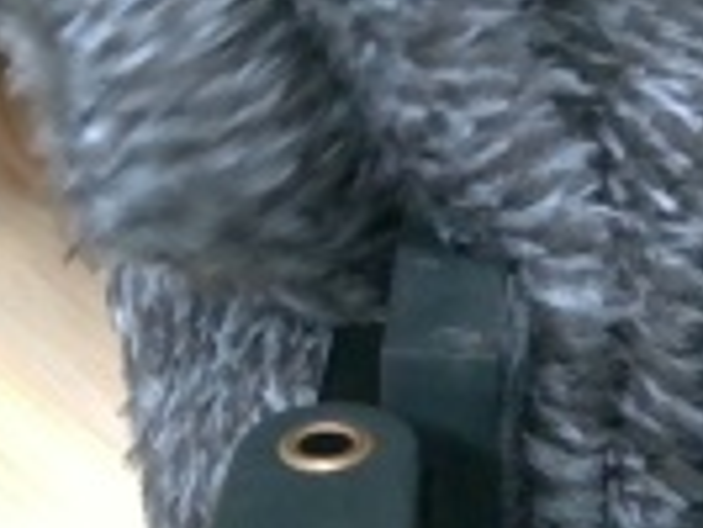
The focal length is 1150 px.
distance from camera to the grey knitted cloth @ (x=430, y=7):
8 cm
the surface at (x=436, y=108) range from camera:
8 cm
the surface at (x=626, y=483) depth value:
8 cm
